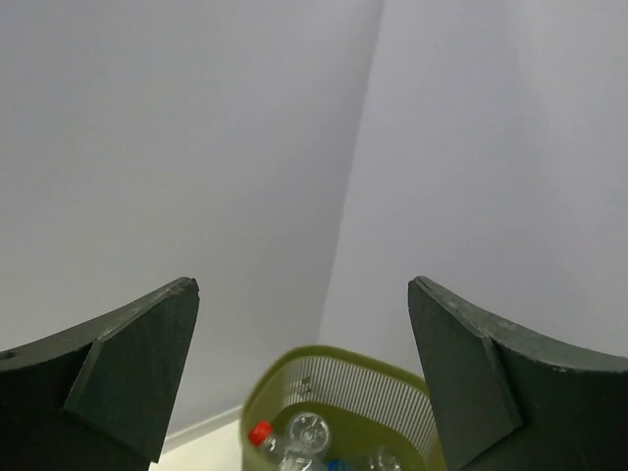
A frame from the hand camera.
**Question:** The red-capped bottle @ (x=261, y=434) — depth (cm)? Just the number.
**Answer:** 45

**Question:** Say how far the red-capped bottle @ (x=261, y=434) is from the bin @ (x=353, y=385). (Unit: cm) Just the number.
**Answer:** 18

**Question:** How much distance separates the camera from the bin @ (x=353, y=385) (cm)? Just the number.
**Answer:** 59

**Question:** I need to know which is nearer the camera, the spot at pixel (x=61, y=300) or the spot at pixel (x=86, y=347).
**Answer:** spot at pixel (x=86, y=347)

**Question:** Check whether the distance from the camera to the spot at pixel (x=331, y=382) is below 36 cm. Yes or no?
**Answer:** No

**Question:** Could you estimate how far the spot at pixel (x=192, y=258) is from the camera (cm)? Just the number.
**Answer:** 63

